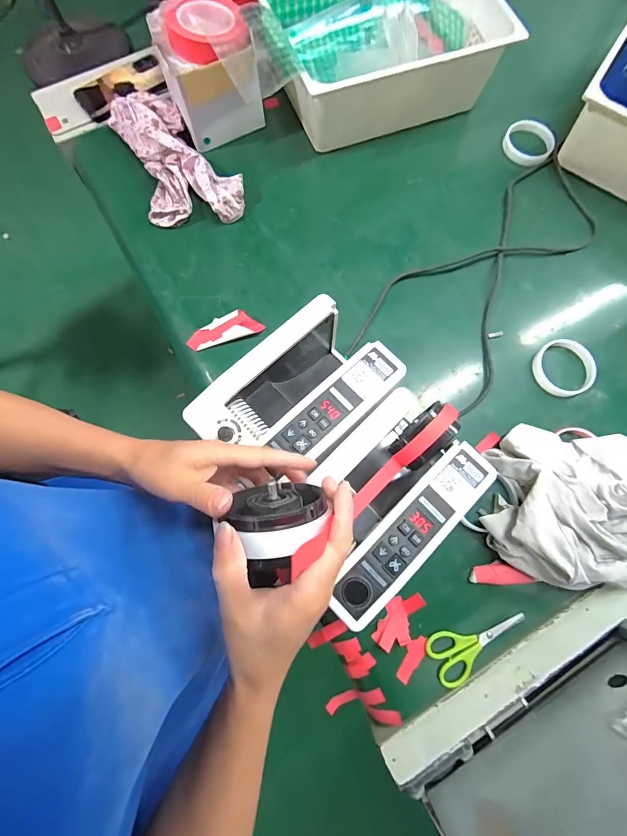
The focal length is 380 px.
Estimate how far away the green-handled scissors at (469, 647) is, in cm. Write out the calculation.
Edge pixels: (425, 642), (523, 620)
Physical size parallel to the image plane: about 12.3 cm
Size in the image = sqrt((523 - 425)^2 + (642 - 620)^2) = 100 px
Depth = focal length * physical size / size in the image = 380 * 12.3 / 100 = 46.7 cm
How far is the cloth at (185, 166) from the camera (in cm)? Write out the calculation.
Edge pixels: (132, 87), (188, 218)
Physical size parallel to the image plane: about 23.2 cm
Size in the image = sqrt((188 - 132)^2 + (218 - 87)^2) = 142 px
Depth = focal length * physical size / size in the image = 380 * 23.2 / 142 = 62.1 cm
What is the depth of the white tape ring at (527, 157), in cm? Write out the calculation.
Edge pixels: (501, 143), (555, 143)
Physical size parallel to the image plane: about 9.5 cm
Size in the image = 555 - 501 = 54 px
Depth = focal length * physical size / size in the image = 380 * 9.5 / 54 = 66.9 cm
